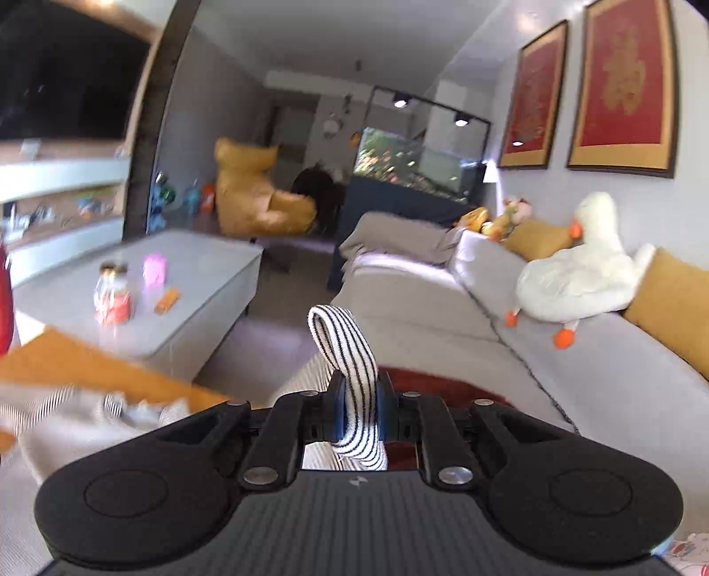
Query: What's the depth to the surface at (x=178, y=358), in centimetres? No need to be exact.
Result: About 81 cm
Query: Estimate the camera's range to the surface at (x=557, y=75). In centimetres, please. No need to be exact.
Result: About 132 cm
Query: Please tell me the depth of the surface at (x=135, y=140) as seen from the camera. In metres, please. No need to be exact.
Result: About 2.16 m
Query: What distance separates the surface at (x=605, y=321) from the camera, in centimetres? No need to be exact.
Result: About 72 cm
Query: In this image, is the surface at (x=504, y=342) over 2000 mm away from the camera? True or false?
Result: False
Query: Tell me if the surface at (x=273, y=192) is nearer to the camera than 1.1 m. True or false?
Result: False
